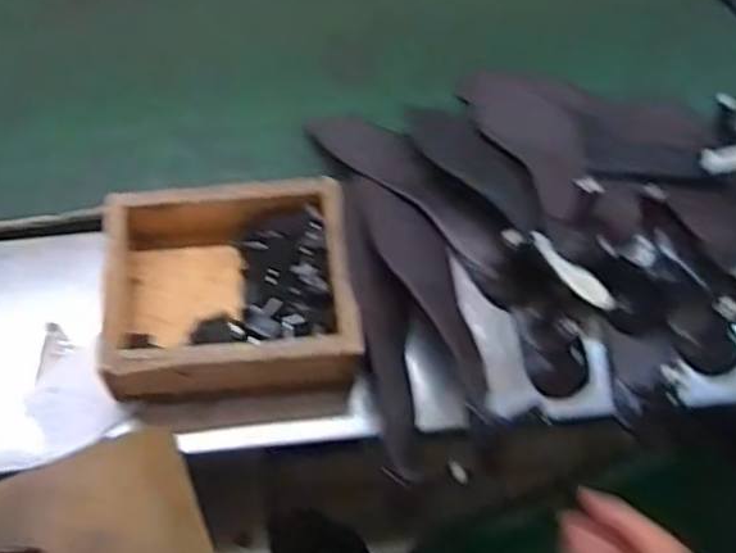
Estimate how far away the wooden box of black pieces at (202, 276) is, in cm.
54.7
